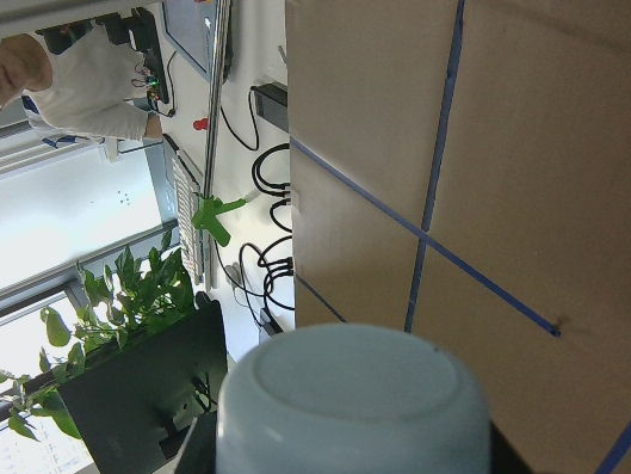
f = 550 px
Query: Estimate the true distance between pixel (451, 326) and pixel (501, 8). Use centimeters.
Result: Roughly 32.2 centimeters in a straight line.
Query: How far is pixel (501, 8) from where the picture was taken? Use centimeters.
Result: The camera is 39.6 centimeters from pixel (501, 8).
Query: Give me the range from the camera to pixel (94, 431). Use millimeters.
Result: The camera is 1028 millimeters from pixel (94, 431).
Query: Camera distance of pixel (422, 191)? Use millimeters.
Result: It's 542 millimeters away.
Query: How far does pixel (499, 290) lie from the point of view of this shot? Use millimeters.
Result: It's 512 millimeters away.
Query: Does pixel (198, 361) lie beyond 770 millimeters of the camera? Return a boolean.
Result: true
